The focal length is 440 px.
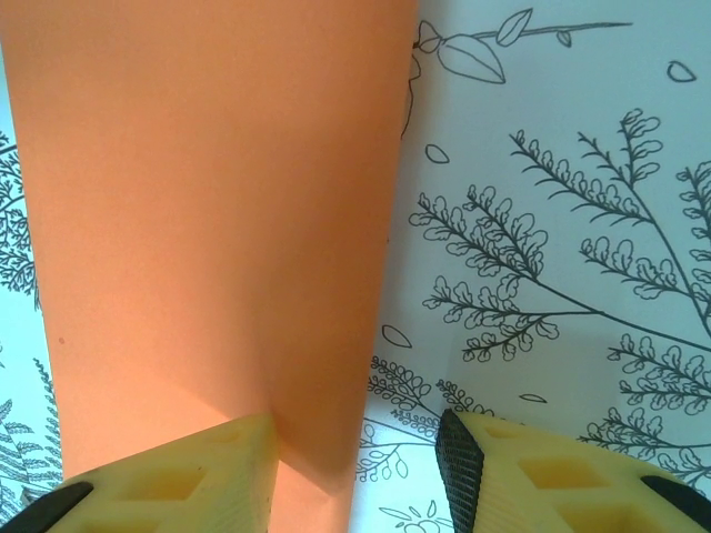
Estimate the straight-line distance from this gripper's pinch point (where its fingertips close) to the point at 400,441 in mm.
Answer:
9

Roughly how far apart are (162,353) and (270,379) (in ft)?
0.093

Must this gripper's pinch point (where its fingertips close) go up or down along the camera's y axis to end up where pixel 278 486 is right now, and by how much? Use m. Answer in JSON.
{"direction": "down", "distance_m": 0.018}

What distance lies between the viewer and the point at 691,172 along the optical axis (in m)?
0.067

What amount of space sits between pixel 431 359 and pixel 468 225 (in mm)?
28

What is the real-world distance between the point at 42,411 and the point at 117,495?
0.298 ft

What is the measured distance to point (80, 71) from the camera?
8.8cm

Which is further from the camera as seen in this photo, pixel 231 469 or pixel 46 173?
pixel 46 173

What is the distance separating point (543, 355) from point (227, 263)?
0.065m

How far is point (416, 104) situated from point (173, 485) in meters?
0.076

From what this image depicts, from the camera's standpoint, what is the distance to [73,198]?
0.323ft

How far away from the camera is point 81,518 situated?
5.5 centimetres

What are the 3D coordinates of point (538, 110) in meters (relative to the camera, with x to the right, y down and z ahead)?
(0.029, -0.026, 0.071)

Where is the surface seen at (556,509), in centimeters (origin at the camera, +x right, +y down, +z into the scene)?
(2.6, 3.2, 5.6)

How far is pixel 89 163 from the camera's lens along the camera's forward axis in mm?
94

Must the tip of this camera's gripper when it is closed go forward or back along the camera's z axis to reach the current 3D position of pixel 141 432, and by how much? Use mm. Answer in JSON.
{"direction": "forward", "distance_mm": 20}

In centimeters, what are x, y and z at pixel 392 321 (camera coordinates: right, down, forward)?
(0.7, 1.1, 8.8)

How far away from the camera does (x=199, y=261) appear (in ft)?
0.302

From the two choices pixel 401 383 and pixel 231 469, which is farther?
pixel 401 383

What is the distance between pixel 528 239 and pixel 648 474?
4.0 cm

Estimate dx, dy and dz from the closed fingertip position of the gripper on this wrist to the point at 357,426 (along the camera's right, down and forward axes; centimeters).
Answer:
(-0.2, 0.0, 0.2)

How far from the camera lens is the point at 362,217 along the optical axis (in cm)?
8.1

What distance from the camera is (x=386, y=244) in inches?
3.26

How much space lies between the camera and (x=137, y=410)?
111 mm

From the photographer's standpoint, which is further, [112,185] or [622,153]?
[112,185]
